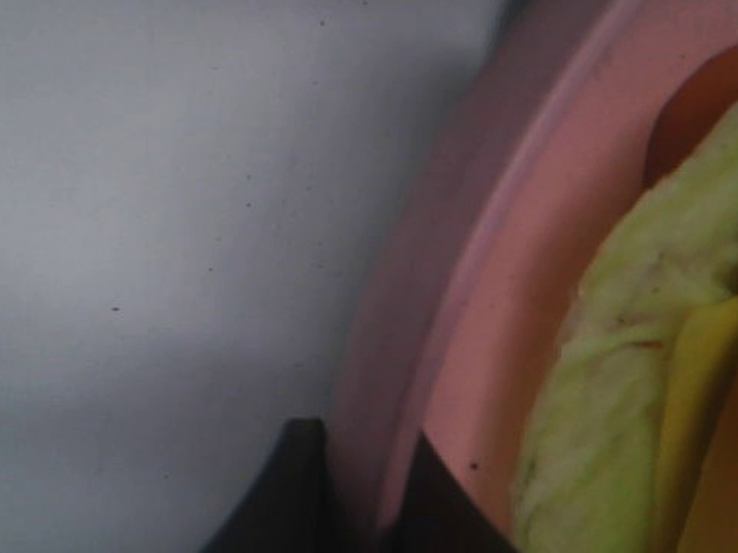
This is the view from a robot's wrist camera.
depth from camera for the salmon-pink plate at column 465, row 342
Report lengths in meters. The depth is 0.127 m.
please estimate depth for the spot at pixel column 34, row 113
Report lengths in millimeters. About 176 mm from the camera.
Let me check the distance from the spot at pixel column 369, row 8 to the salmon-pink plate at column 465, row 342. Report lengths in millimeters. 130 mm or so.
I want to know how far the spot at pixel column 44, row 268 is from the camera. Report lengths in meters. Around 0.185 m.
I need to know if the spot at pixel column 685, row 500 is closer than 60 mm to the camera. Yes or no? No.
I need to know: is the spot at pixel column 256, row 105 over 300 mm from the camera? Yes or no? No.
